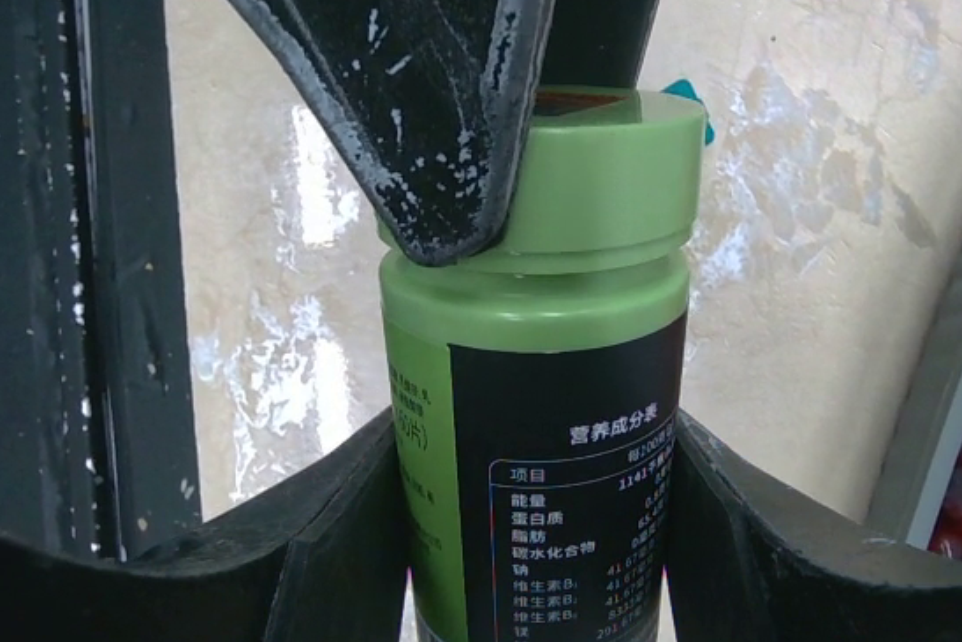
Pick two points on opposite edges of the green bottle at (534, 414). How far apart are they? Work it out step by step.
Real size ≈ 4.5 cm
Opposite edges: (392, 401), (672, 428)
Size in pixels = √((672 − 392)² + (428 − 401)²) = 281 px
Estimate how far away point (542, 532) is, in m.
0.104
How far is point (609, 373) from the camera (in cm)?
9.8
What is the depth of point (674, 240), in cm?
9.9
